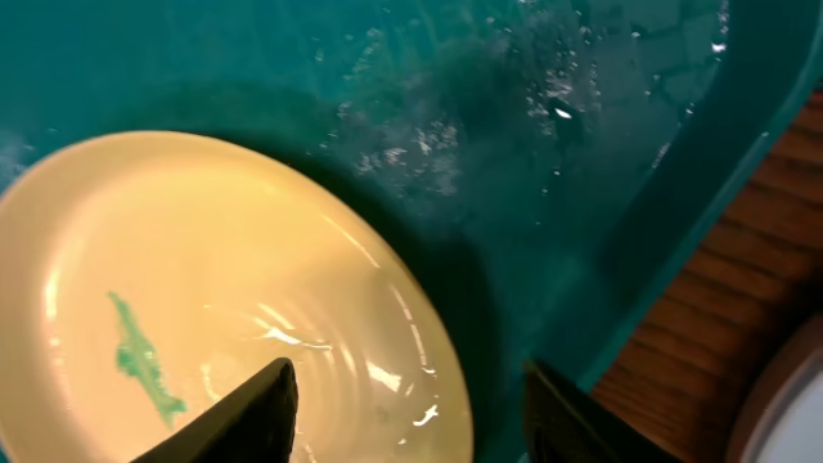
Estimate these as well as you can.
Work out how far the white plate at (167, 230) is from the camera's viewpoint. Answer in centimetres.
Maybe 14.3 cm.
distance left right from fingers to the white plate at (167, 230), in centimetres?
8.3 cm to the left, more or less.
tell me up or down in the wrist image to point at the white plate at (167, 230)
Up in the wrist-cam view.
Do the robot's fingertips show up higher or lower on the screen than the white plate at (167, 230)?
In the camera image, the robot's fingertips appear lower than the white plate at (167, 230).
